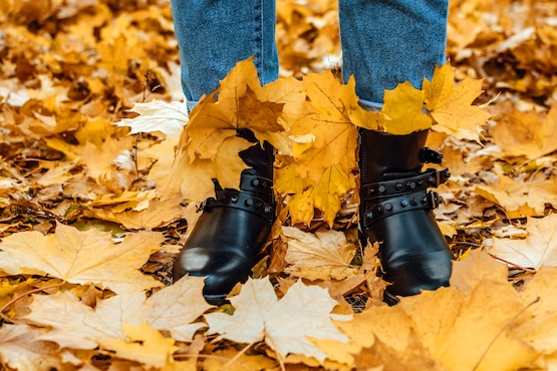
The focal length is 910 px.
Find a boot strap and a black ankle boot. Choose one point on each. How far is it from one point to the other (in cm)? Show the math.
Boot strap: at (401, 196), depth: about 104.7 cm
Black ankle boot: at (231, 227), depth: about 103.9 cm
Difference across the image: about 19.9 cm
Depth difference = 104.7 - 103.9 = 0.8 cm
Distance = sqrt(difference across the image^2 + depth difference^2) = sqrt(19.9^2 + 0.8^2) = 19.9 cm
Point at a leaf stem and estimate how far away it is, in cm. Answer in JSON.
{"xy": [512, 264], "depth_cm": 104.7}
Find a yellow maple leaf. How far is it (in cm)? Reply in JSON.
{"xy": [118, 314], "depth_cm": 89.3}
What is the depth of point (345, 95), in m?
0.99
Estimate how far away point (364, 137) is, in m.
1.06
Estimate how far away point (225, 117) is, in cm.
98.9
